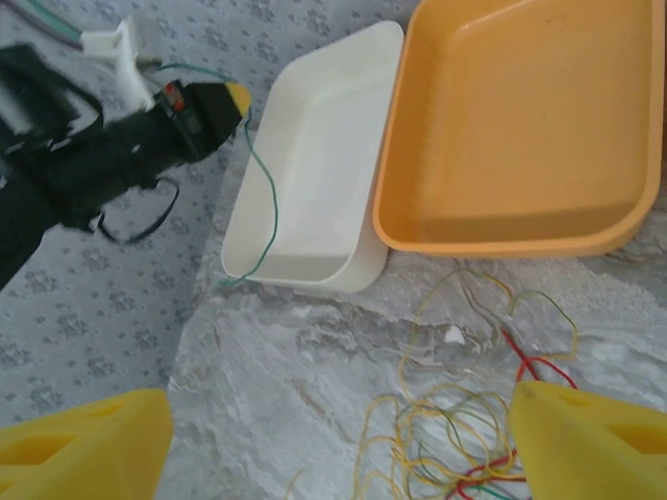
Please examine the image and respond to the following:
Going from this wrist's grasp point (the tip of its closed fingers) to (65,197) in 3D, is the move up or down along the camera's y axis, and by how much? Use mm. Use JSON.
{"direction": "up", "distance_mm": 77}

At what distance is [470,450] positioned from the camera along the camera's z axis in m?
0.37

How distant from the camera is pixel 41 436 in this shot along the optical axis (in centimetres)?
7.2

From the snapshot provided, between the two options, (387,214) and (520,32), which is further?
(520,32)

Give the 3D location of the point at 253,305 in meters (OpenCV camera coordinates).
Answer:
(-0.126, 0.086, 0.635)

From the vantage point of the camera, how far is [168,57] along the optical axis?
0.73m

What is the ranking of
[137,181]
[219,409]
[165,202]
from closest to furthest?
[137,181]
[219,409]
[165,202]

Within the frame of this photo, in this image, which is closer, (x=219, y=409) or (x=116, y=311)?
(x=219, y=409)

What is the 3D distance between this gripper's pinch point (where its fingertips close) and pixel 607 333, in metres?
0.33

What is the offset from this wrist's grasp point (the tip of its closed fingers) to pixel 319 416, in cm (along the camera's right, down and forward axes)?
(-2.0, 16.3, 39.3)

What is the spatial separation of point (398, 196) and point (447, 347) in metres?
0.17

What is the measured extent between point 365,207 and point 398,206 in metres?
0.04

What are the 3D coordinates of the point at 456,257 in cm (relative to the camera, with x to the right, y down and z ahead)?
(13.2, 0.8, 44.0)

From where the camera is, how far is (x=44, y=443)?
72 mm

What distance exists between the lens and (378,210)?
436 mm

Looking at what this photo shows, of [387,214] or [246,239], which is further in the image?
[246,239]

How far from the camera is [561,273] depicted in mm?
368

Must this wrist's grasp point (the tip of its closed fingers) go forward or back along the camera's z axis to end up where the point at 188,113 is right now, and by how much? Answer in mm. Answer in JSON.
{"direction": "forward", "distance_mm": 252}

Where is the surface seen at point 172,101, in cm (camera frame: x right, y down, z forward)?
(-13.6, -12.4, 33.8)

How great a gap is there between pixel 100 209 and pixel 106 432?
12.76 inches

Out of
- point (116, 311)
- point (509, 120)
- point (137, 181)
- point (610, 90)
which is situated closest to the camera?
point (137, 181)

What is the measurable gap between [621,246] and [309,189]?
1.386 ft

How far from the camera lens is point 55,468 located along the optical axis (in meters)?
0.06

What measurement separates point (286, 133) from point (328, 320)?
1.084ft

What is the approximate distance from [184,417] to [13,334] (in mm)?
285

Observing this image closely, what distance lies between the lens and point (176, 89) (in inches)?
13.31

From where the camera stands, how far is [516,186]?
0.42 m
